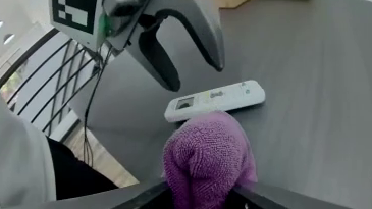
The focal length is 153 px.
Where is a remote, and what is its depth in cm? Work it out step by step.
Pixel: (215, 98)
Endpoints: (164, 113), (265, 89)
Apparent size = √((265 − 164)² + (113 − 89)²) = 104 px
Real size ≈ 13.9 cm
Depth = focal length × real size ÷ apparent size = 153 × 13.9 ÷ 104 = 20.4 cm
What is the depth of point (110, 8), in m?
0.110
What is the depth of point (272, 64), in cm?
24.9
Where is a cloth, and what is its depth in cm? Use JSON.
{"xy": [209, 170], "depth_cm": 7.9}
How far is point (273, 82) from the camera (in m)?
0.224
